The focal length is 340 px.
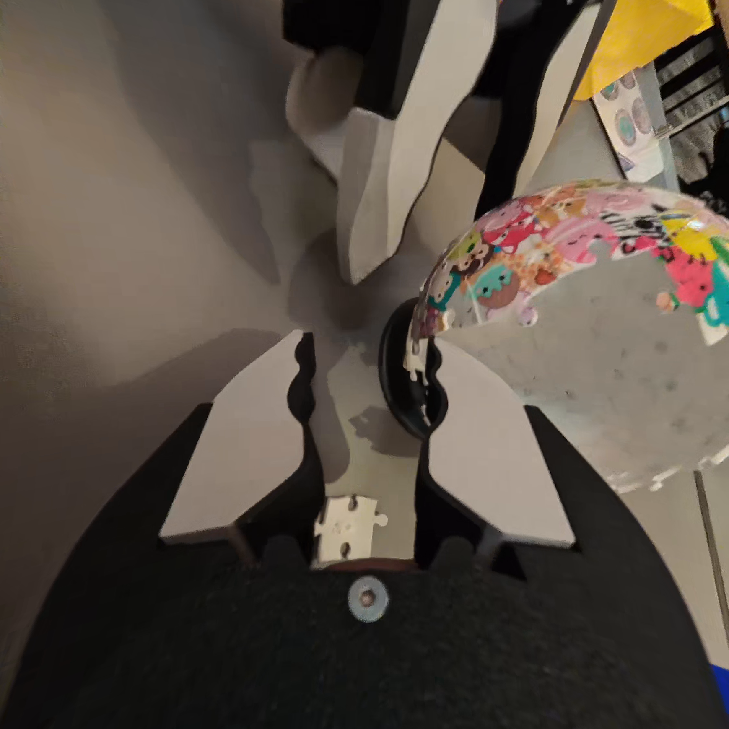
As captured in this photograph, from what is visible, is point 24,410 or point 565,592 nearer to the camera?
point 565,592

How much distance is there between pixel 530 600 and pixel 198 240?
0.528ft

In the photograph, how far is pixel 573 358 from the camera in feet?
0.325

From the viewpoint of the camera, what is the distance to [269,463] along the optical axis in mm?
74

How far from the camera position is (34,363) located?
0.113 meters

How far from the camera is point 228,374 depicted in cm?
14.4

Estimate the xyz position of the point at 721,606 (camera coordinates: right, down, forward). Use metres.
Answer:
(0.410, 0.278, 0.377)

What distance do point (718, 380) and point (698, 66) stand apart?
10.304 feet

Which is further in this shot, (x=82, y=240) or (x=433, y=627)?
(x=82, y=240)

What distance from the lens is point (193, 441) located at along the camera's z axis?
8.0cm

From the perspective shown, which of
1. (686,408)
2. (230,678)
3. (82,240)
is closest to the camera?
(230,678)

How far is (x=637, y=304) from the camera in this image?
8.9 centimetres

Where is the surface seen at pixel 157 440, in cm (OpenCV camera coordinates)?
(-7.7, 2.8, 12.7)

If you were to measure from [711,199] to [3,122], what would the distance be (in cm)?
319.9

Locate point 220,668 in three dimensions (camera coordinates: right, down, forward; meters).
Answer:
(-0.018, 0.038, 0.043)

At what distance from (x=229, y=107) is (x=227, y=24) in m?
0.044

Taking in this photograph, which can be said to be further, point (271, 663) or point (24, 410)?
point (24, 410)

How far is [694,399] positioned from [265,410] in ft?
0.392

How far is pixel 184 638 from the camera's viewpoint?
45 mm

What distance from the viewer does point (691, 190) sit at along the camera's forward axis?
2.213 meters

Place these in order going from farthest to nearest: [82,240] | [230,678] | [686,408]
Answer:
[82,240], [686,408], [230,678]

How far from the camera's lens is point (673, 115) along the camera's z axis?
2.739 m

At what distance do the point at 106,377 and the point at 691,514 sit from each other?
54.8cm
